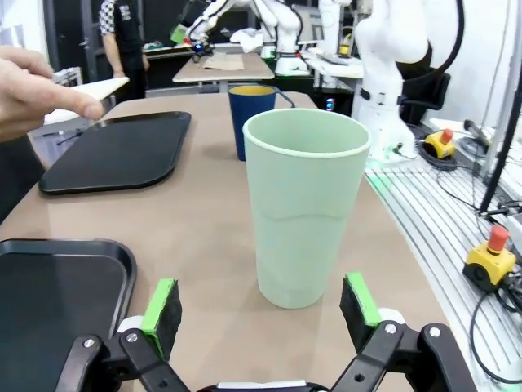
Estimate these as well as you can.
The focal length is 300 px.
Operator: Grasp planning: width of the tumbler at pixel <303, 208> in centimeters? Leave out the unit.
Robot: 7.2
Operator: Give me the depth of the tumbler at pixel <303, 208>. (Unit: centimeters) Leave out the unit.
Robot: 18.2
